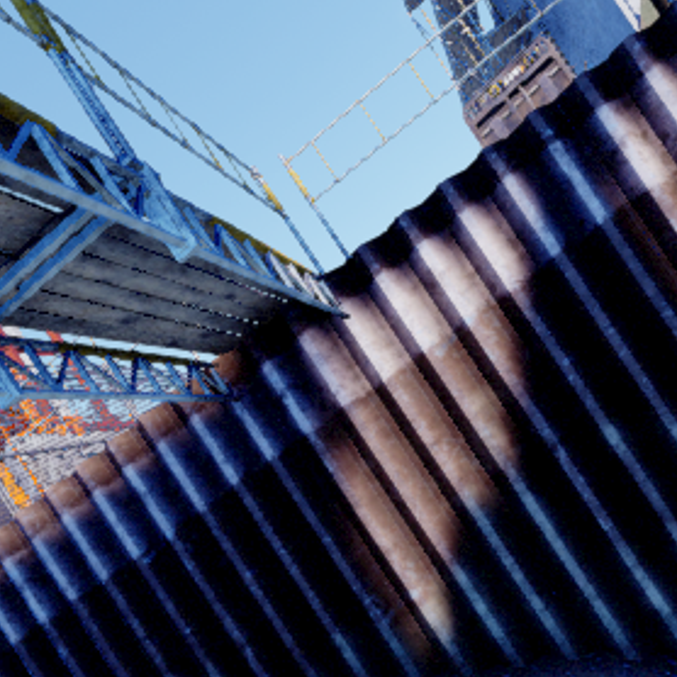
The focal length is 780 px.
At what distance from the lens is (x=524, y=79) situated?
14521mm

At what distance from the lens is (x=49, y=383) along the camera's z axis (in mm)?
5383

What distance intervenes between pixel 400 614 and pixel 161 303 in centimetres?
403

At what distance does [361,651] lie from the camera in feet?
25.8

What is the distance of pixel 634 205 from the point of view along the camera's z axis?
7.68 meters

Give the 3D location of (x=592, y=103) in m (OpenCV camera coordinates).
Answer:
(2.35, -2.04, 7.75)

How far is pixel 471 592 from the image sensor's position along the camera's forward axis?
7577 millimetres

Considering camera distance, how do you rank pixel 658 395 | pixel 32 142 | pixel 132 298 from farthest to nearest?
1. pixel 658 395
2. pixel 132 298
3. pixel 32 142

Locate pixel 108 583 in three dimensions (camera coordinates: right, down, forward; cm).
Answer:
(-265, 284, 865)

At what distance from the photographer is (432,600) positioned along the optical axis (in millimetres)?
7712

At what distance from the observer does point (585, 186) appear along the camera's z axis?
7690 millimetres

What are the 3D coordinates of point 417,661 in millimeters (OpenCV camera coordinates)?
(842, 3414, 7689)

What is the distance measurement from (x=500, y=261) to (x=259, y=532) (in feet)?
12.3

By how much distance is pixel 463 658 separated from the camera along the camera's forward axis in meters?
7.53

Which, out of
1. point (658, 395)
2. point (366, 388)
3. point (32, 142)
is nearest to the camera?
point (32, 142)

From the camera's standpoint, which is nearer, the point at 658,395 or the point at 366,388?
the point at 658,395

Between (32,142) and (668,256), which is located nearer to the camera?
(32,142)

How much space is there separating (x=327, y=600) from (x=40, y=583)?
3582 mm

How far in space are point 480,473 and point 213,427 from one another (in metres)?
2.93

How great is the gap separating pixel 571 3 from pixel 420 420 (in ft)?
64.9

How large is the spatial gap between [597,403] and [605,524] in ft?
3.88

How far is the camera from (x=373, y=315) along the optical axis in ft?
27.1
